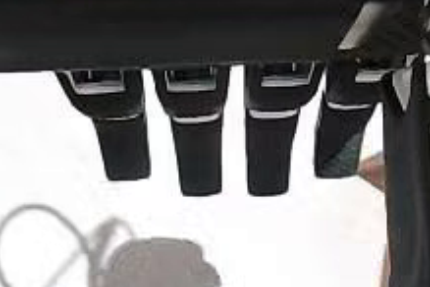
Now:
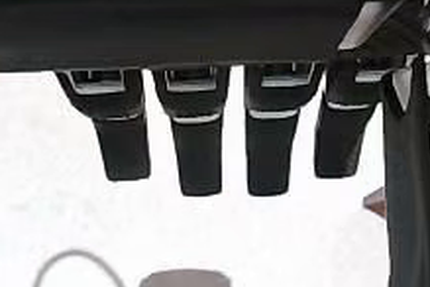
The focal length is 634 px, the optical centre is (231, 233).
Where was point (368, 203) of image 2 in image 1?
[359, 169]
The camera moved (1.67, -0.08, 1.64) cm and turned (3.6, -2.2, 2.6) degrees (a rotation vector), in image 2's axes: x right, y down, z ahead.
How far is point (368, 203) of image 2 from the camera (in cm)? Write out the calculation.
Match in image 1: (359, 169)
Lens distortion: small
With the camera's turn undone = (359, 169) rotated by (-3.6, 2.2, -2.6) degrees = (382, 202)
Shift in x = 382 - 368 = 14 px
Pixels from centre = 382 - 231 = 151 px
Depth = (focal length · move right - pixels from centre · move ahead) / shift = (634 · 1.67 - 151 · 1.64) / 14 = (1058.78 - 247.64) / 14 = 811.14 / 14 = 57.9 cm
